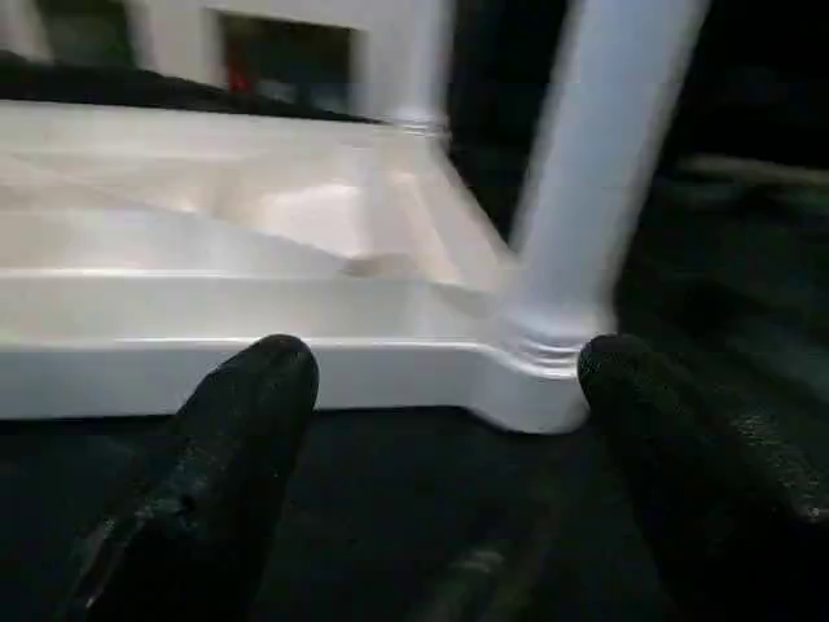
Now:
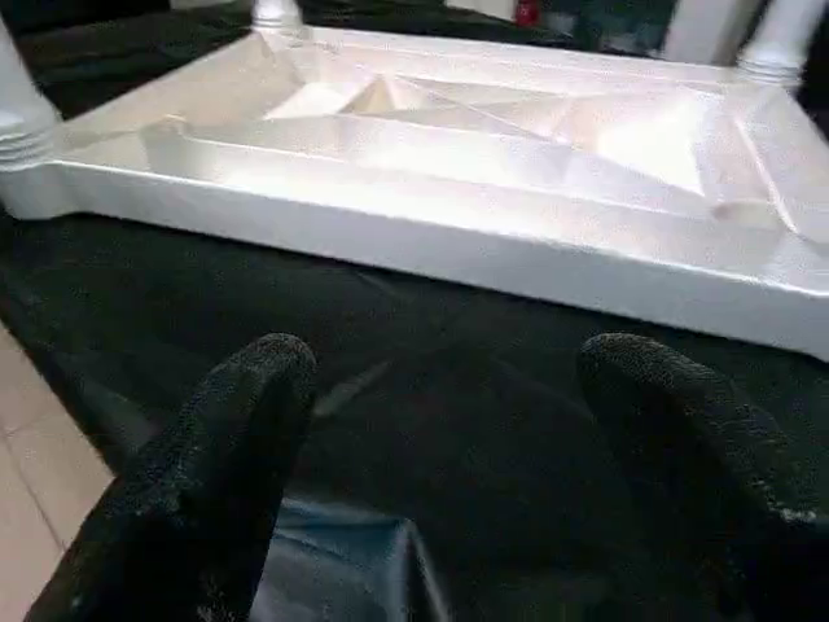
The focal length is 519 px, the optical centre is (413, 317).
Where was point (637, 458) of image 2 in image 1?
on the gripper
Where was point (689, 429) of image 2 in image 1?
on the gripper
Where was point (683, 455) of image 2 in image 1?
on the gripper
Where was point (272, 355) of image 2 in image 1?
on the gripper
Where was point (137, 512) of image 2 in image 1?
on the gripper
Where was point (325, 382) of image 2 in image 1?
out of view
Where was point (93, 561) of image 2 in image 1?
on the gripper
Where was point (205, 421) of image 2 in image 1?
on the gripper
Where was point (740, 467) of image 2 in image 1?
on the gripper
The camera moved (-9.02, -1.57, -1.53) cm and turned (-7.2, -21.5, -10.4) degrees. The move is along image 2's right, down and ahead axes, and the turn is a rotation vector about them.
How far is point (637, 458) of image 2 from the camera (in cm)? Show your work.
In image 1: it moves with the camera, so can't triangulate
Estimated depth ≈ 8.8 cm
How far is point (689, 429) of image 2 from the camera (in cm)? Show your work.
In image 1: it moves with the camera, so can't triangulate
Estimated depth ≈ 7.4 cm
